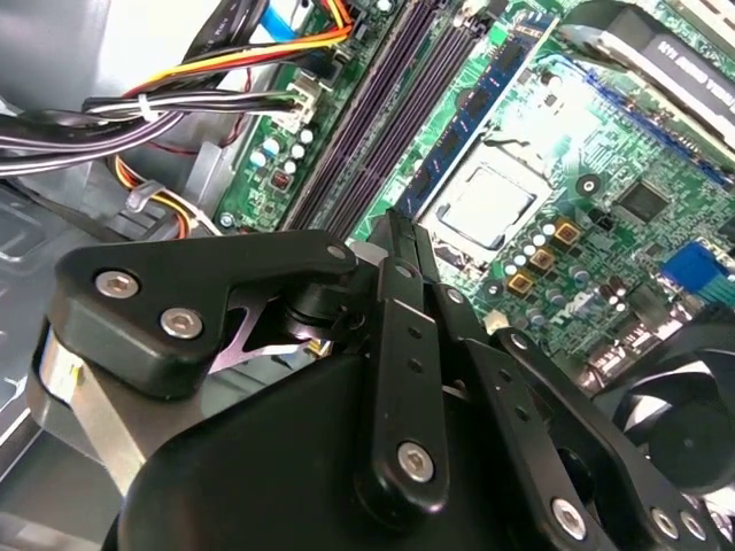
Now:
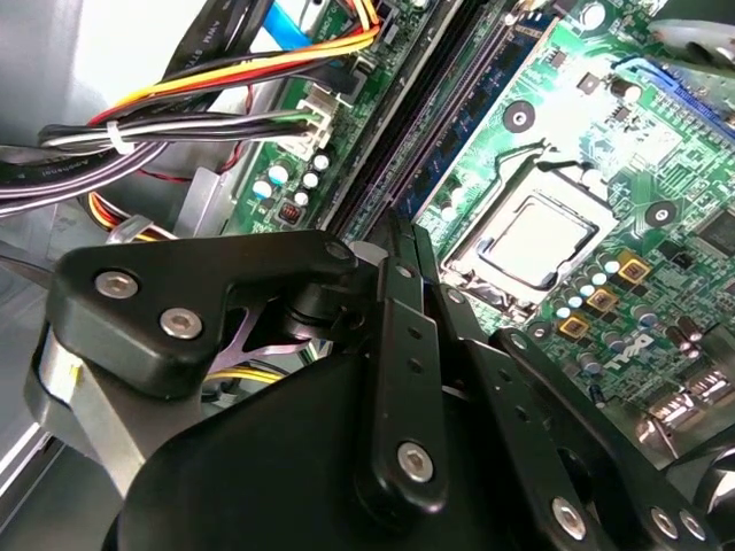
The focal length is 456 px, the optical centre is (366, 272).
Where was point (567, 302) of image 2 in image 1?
[514, 260]
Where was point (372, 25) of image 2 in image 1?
[346, 24]
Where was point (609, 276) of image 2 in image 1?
[548, 238]
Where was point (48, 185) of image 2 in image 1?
[89, 143]
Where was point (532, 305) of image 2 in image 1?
[485, 264]
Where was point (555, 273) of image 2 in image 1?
[503, 235]
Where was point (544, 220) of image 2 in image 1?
[492, 189]
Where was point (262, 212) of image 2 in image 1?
[257, 180]
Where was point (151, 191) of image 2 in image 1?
[163, 161]
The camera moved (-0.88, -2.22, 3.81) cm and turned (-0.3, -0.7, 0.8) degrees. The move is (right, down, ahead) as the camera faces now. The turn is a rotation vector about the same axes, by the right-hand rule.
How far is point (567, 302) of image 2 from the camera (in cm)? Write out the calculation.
Same point in image 1: (514, 260)
Lens distortion: small
Without the rotation = (514, 260) rotated by (0.3, 0.7, -0.8) degrees = (520, 255)
Disparity in x = 520 - 567 = -47 px
Pixels from centre = 520 - 366 = 154 px
Depth = (focal length * move right - pixels from centre * move ahead) / disparity = (456 * (-0.88) - 154 * 3.81) / (-47) = (-401.28 - 586.74) / (-47) = -988.02 / (-47) = 21.0 cm
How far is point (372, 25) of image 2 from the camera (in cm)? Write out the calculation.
Same point in image 1: (346, 24)
Lens distortion: small
Without the rotation = (346, 24) rotated by (0.3, 0.7, -0.8) degrees = (348, 21)
Disparity in x = 348 - 372 = -24 px
Pixels from centre = 348 - 366 = -18 px
Depth = (focal length * move right - pixels from centre * move ahead) / disparity = (456 * (-0.88) - (-18) * 3.81) / (-24) = (-401.28 - (-68.58)) / (-24) = -332.7 / (-24) = 13.9 cm
